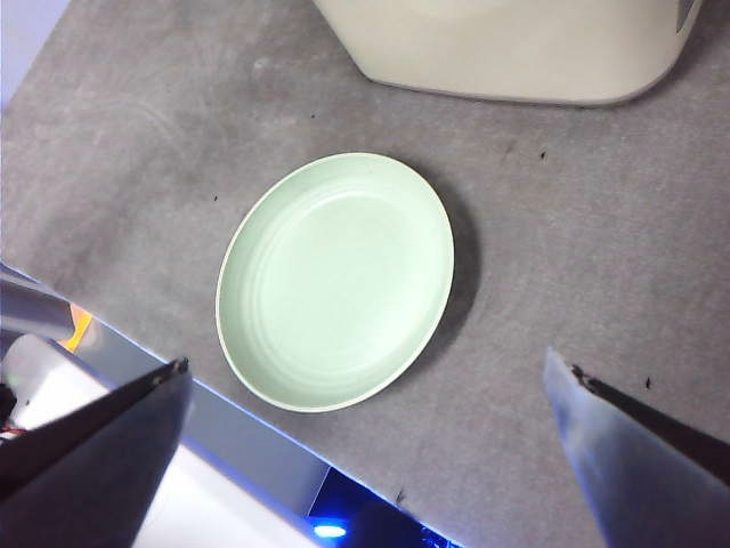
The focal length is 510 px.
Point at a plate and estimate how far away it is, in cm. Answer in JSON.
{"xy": [338, 267], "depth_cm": 39.9}
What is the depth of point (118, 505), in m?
0.097
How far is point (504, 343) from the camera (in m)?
0.332
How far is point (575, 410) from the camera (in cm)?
11.7
